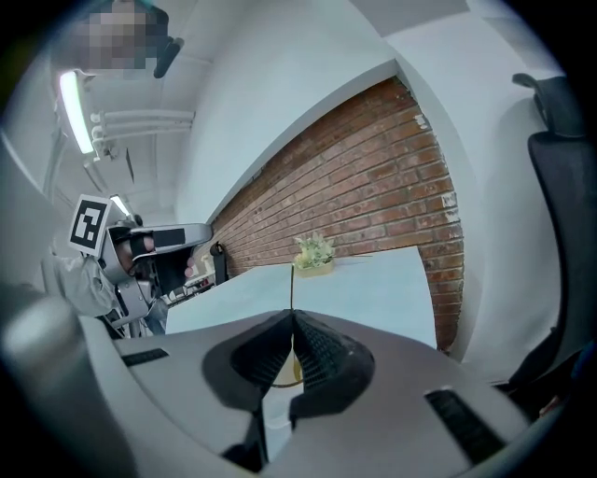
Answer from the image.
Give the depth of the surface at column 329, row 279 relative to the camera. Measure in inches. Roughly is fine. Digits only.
20

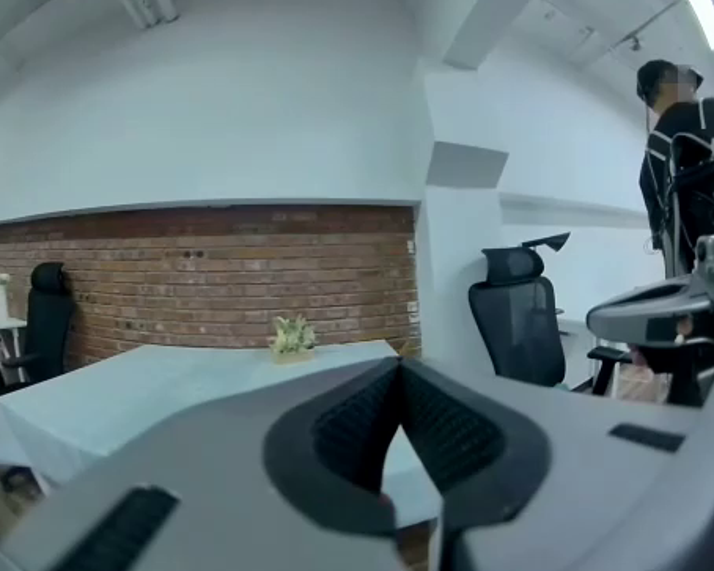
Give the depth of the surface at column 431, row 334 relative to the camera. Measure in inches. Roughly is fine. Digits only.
42

